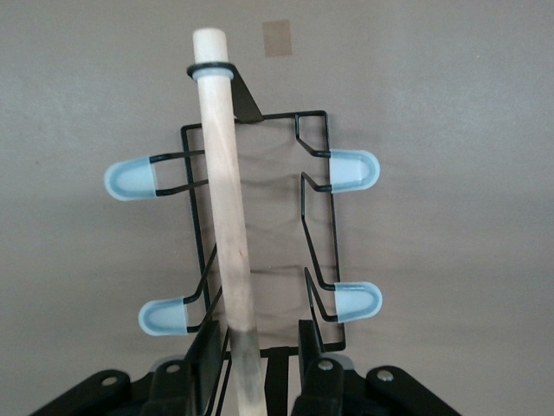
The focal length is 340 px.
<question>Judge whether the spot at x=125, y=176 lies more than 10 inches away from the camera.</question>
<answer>No.</answer>
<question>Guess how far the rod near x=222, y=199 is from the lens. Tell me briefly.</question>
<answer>Estimated at 5.4 inches.</answer>
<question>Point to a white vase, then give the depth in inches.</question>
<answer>This image doesn't seem to have a white vase in it.</answer>
